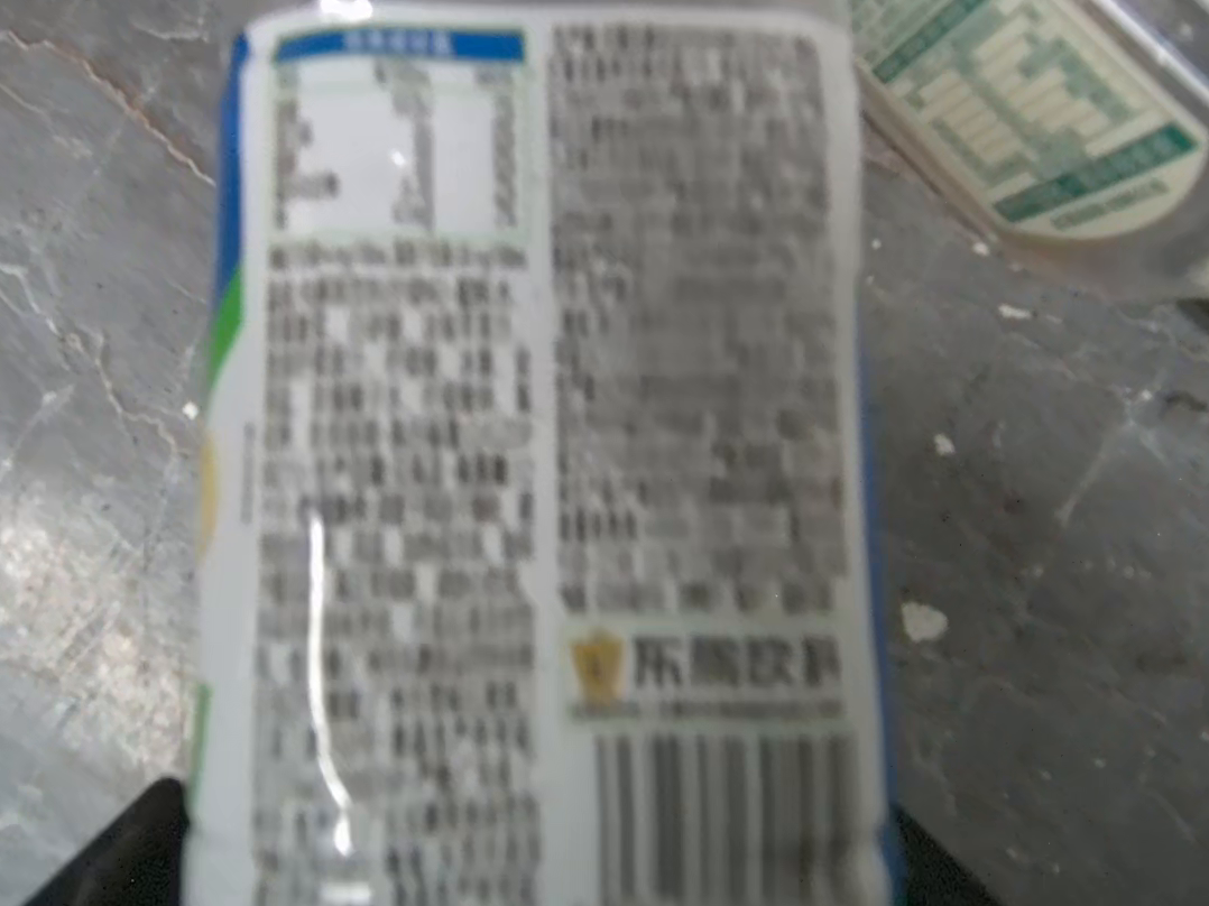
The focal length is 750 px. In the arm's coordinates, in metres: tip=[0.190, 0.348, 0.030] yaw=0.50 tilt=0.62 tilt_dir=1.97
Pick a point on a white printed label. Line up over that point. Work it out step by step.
White printed label: pixel (1017, 100)
Spot straight below the gripper: (498, 755)
Error right in the image ~ 0.068 m
Error up in the image ~ 0.086 m
Image right, in the arm's axes = (cos(yaw), sin(yaw)) = (cos(0.50), sin(0.50)) = (0.878, 0.479)
Image up, in the arm's axes = (-sin(yaw), cos(yaw)) = (-0.479, 0.878)
Move = error right * image right + error up * image up = 0.068 * (0.878, 0.479) + 0.086 * (-0.479, 0.878) = (0.019, 0.108) m
Goal = tip + move = (0.190, 0.348) + (0.019, 0.108) = (0.209, 0.456) m
Length of the move = sqrt(0.019**2 + 0.108**2) = 0.110 m
Already lined up (within 0.02 m)? 0.110 >= 0.02, so no
